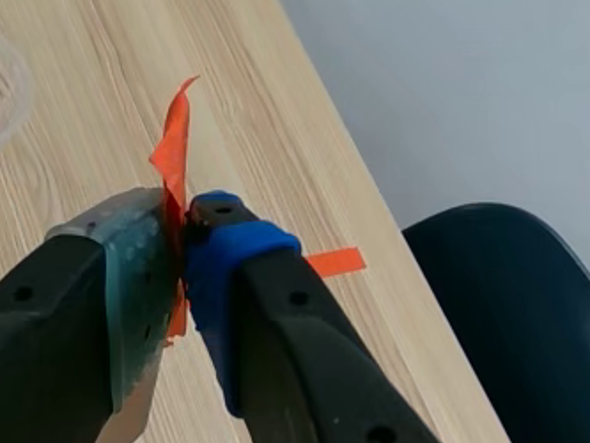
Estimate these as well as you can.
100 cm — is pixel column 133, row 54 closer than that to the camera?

Yes

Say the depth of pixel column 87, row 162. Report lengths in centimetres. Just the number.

47.1

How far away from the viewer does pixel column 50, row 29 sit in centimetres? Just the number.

51.3

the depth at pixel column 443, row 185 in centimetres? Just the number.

128.1

